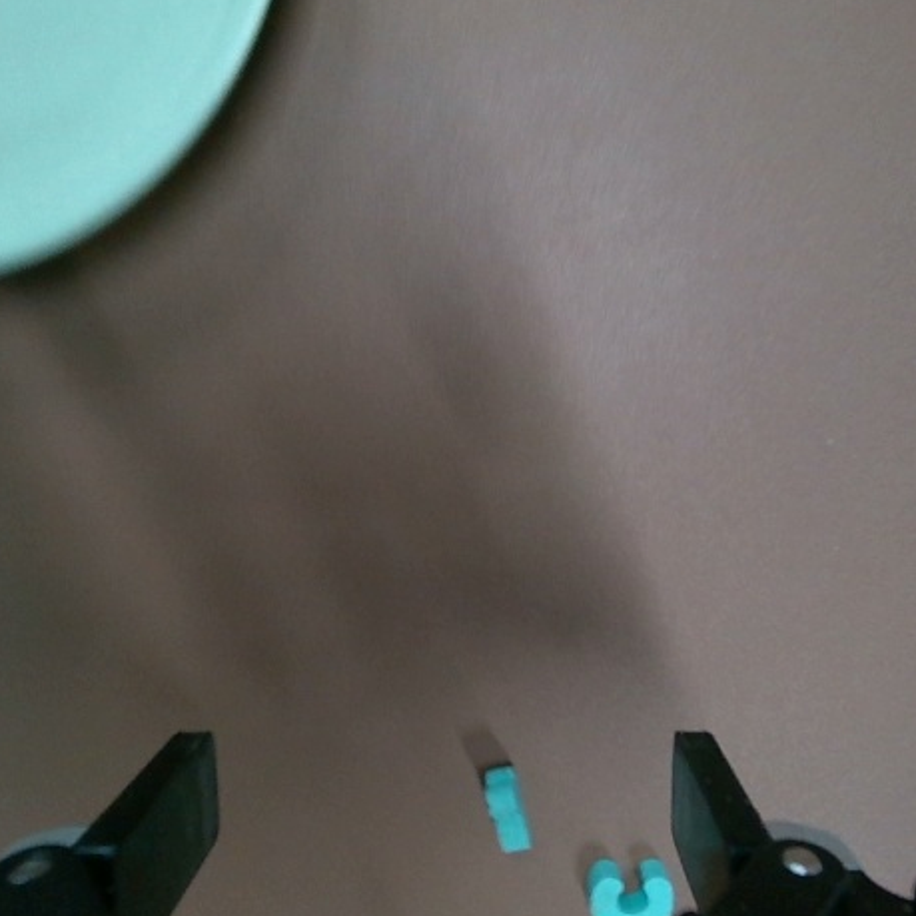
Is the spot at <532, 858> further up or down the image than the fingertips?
down

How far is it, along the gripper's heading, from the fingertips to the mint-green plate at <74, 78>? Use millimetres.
32 mm

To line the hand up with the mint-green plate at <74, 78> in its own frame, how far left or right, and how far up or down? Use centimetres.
9.0 cm to the left, 15.0 cm up

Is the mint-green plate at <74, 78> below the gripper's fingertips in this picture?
no

